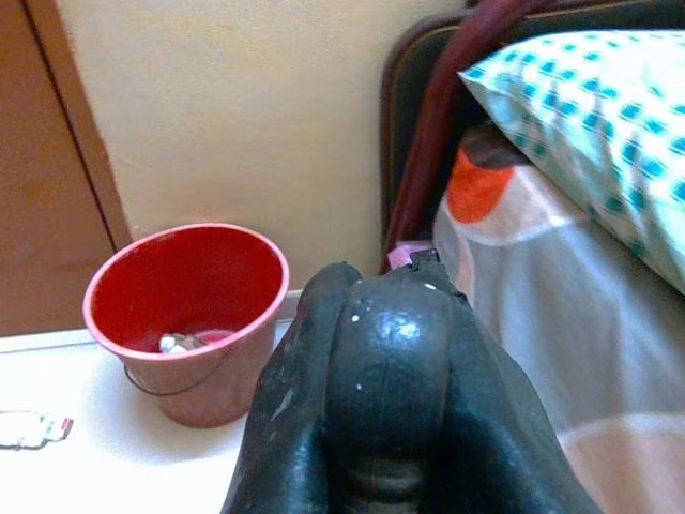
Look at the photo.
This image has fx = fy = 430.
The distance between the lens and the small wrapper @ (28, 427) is 74.6 cm.
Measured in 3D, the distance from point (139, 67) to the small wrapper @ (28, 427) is 62.9 cm.
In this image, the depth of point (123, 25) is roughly 54.5 cm.
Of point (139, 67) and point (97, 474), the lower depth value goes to point (139, 67).
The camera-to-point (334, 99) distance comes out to 65.4 cm.
